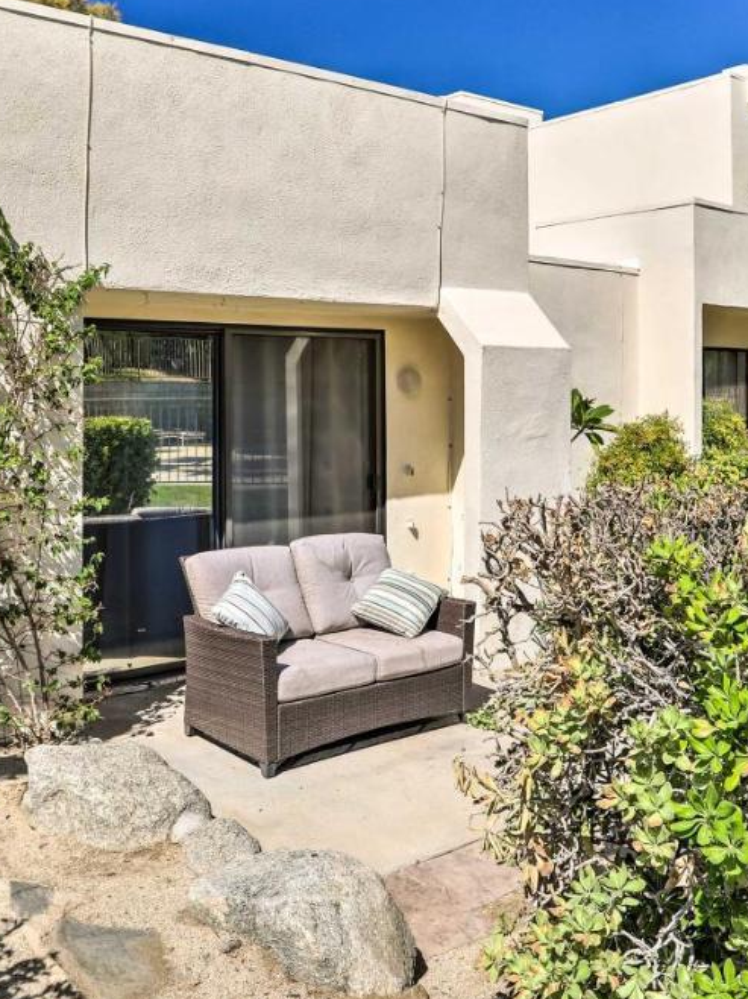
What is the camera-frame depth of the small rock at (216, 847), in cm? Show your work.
Edges: (187, 866), (256, 839)
Real size parallel to the image plane ≈ 37.5 cm
Size in pixels = √((256 - 187)² + (866 - 839)²) = 74 px
Focal length ≈ 990 px
Depth = focal length · real size / size in pixels = 990 · 37.5 / 74 = 501.7 cm
